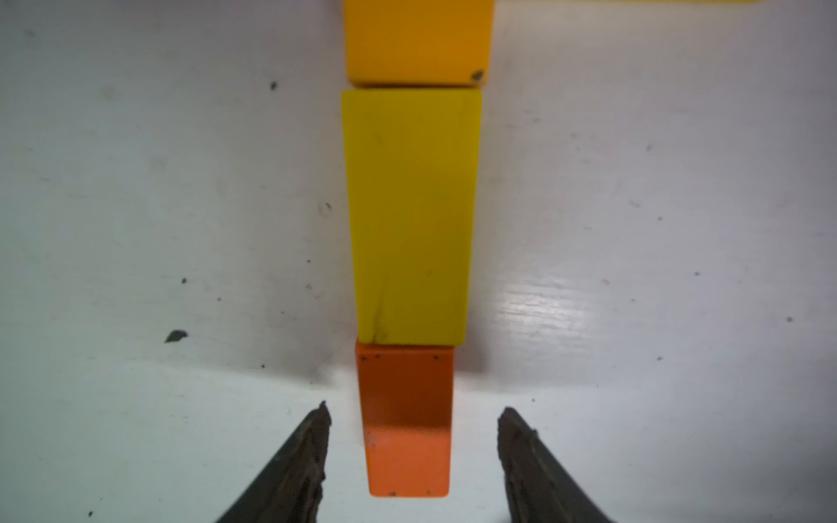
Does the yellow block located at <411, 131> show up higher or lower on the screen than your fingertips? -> higher
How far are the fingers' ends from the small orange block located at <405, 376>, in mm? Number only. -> 20
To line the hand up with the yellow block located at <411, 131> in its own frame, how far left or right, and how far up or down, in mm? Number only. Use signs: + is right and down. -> -1, -82
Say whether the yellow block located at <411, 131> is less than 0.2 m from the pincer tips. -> yep
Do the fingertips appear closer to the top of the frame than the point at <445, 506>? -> yep
